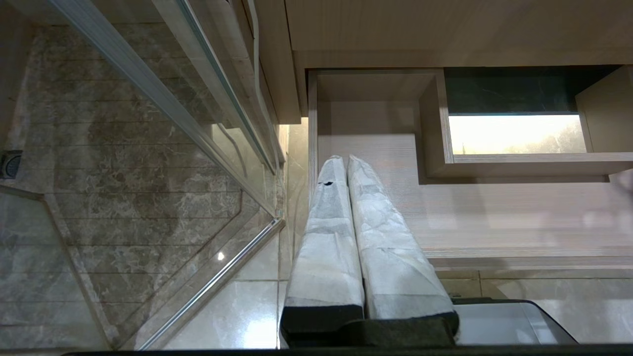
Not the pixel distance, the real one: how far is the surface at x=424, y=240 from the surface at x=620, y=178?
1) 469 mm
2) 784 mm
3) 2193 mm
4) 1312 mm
1
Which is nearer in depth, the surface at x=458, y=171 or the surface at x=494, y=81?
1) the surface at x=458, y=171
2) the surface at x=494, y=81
1
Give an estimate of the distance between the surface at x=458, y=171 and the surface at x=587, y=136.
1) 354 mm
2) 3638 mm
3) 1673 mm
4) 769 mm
1
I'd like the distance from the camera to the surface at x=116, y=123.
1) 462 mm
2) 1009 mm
2
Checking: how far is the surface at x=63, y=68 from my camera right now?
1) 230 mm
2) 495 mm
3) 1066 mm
3
